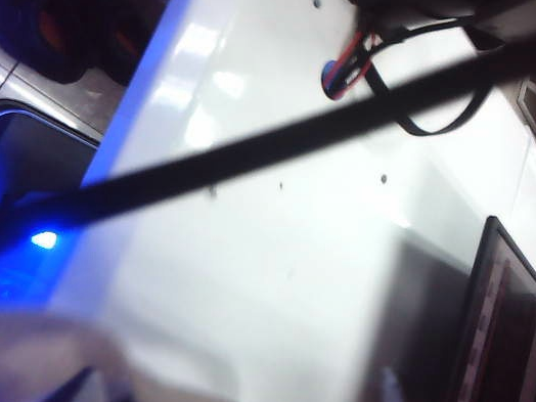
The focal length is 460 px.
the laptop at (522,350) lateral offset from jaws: 0.181m to the right
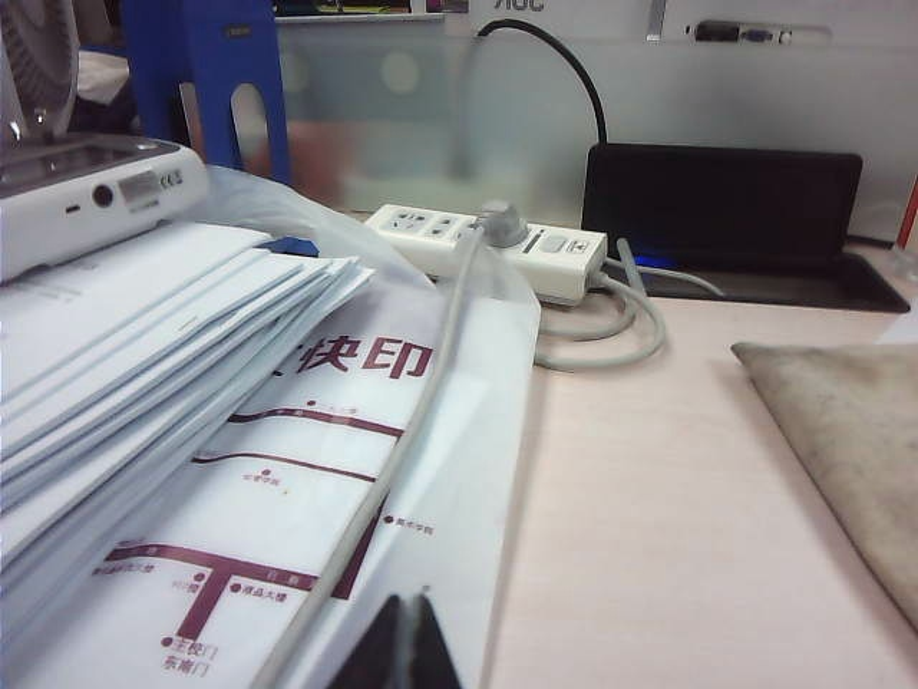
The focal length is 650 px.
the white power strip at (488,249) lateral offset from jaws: 0.018m to the right
